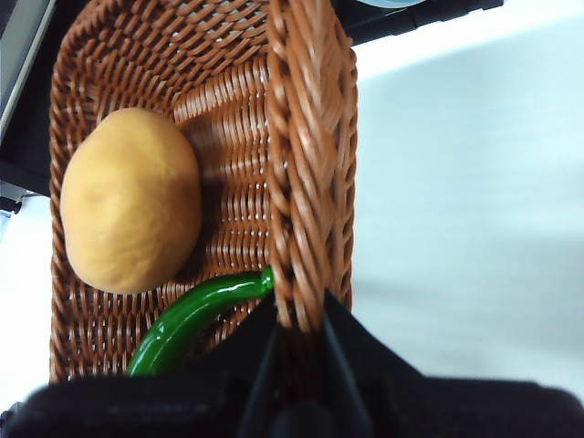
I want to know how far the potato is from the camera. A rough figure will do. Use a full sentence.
The potato has a depth from the camera of 0.18 metres.
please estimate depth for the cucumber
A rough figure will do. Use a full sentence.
The distance from the camera to the cucumber is 0.17 metres.
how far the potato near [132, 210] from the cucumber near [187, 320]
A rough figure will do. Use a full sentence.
The actual distance between the potato and the cucumber is close to 0.05 metres.
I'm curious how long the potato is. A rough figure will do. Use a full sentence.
The longest visible dimension of the potato is 0.09 metres.
